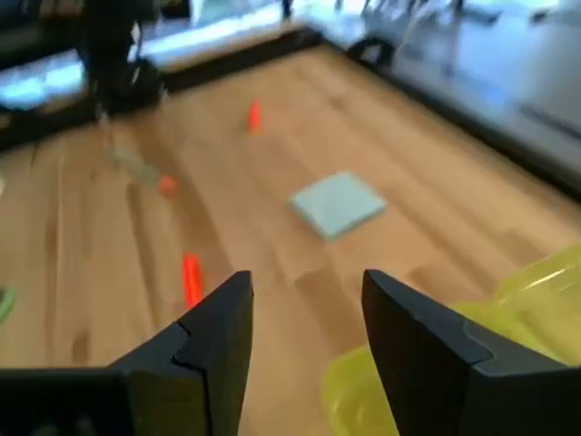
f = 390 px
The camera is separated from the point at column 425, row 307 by 8.1 centimeters.
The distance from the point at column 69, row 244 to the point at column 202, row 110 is 29.7 centimeters.
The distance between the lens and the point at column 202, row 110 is 62.6 centimeters.
